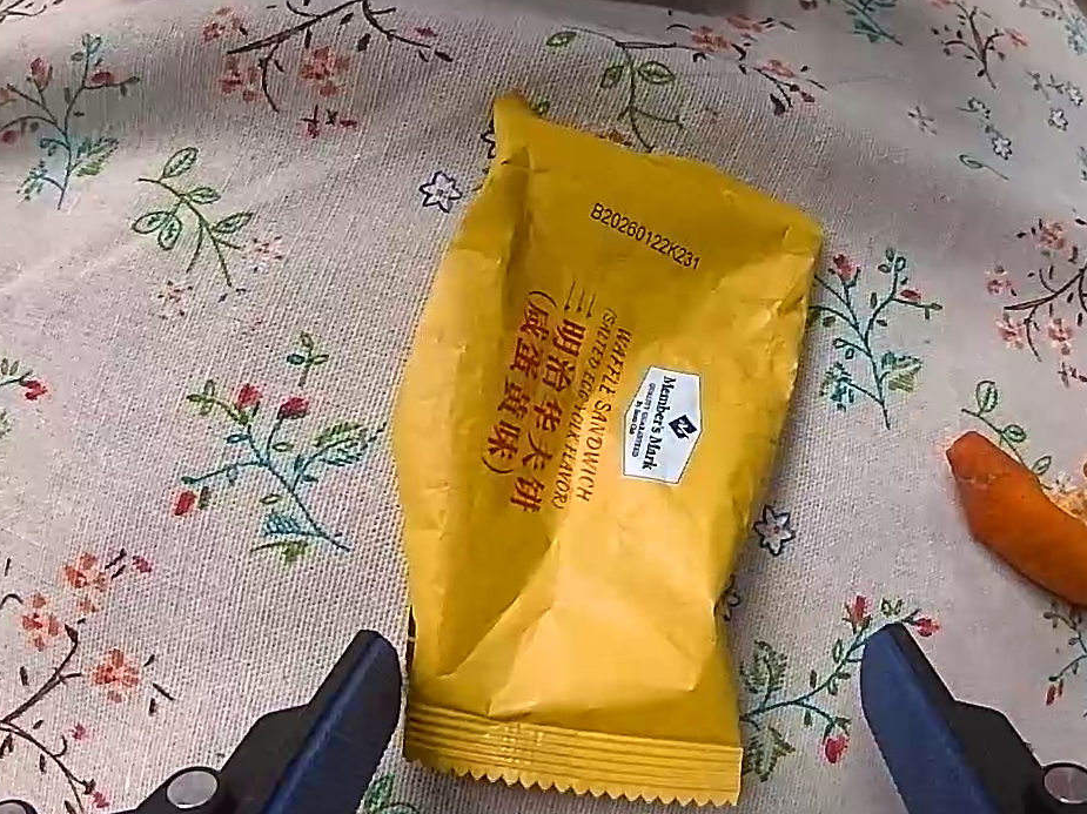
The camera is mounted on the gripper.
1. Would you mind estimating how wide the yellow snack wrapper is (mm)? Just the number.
68
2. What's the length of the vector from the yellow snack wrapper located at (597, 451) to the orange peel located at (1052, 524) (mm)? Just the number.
102
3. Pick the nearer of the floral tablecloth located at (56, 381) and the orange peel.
floral tablecloth
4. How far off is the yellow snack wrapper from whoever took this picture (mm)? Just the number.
128
